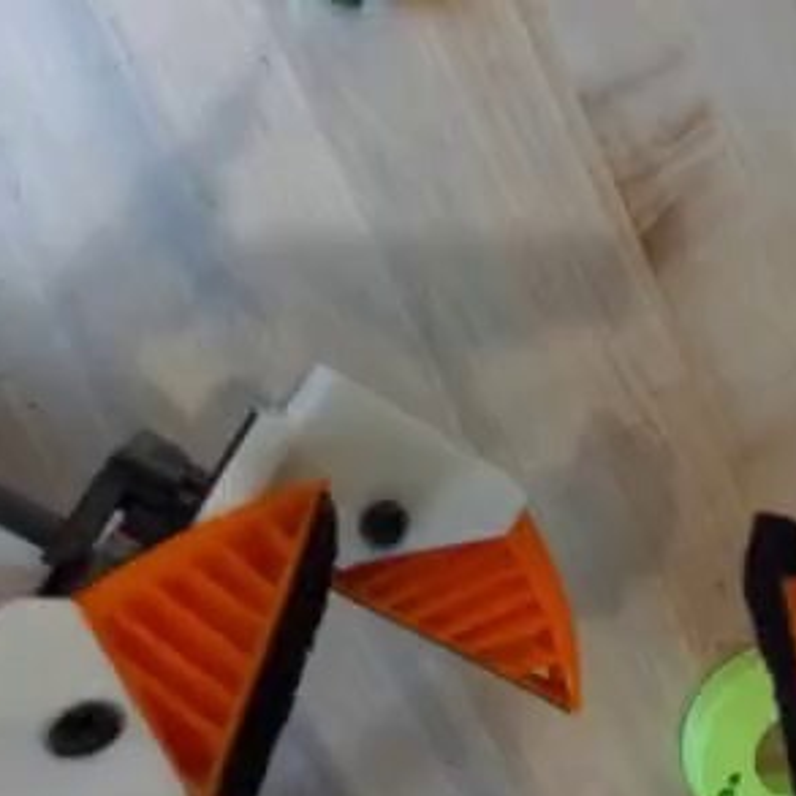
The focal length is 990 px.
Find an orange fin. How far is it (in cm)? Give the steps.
Pixel: (471, 596)
Edges: (451, 651), (522, 513)
Size in pixels = sqrt((522 - 451)^2 + (651 - 513)^2) = 155 px
True size: about 3.7 cm
Distance from the camera = focal length * true size / size in pixels = 990 * 3.7 / 155 = 23.6 cm
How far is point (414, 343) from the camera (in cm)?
37.3
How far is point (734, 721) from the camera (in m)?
0.40
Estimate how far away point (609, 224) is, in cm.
37.7
